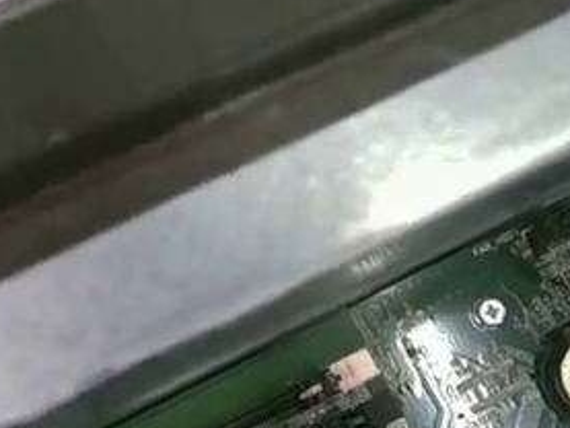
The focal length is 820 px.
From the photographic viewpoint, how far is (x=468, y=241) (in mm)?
203

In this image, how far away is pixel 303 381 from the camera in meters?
0.187

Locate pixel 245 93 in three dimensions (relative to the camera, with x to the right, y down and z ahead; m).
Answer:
(-0.002, -0.006, 0.043)

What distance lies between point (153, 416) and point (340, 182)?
0.493ft

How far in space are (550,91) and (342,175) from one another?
0.040 feet

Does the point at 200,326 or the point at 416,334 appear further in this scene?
the point at 416,334

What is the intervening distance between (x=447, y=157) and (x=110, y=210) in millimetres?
17

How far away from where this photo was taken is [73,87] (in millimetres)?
41

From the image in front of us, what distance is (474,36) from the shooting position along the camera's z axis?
46 millimetres

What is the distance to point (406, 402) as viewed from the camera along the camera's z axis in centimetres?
19.2

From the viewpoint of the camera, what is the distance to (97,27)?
1.65 inches

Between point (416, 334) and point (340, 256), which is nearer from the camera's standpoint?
point (340, 256)

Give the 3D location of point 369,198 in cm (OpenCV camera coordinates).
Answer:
(0.4, -0.1, 4.3)

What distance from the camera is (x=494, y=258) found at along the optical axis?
20.7 cm

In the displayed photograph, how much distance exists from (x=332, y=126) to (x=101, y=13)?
0.52 inches

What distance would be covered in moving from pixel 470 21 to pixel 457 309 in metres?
0.162

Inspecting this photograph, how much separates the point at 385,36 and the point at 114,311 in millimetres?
20

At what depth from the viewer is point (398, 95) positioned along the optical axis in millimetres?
44

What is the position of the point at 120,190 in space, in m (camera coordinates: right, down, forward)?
(-0.008, -0.001, 0.040)

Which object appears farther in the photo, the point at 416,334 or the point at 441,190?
the point at 416,334

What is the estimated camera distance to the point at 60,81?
0.134 feet
